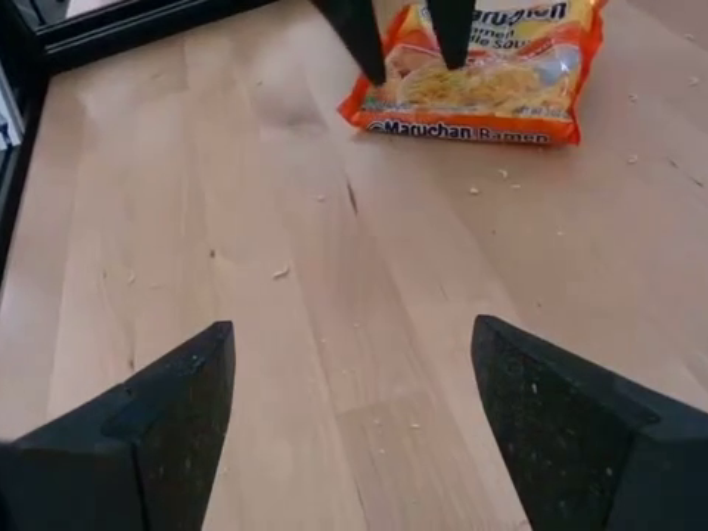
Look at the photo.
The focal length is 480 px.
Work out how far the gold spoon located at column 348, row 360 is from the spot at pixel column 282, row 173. I can't find the gold spoon in this picture.
How far back from the lens is the spot at pixel column 151, row 245? It's about 28.3 centimeters away.
At which pixel can you see the orange packet, and how far away, in centimeters? column 471, row 81, 30.1 centimeters
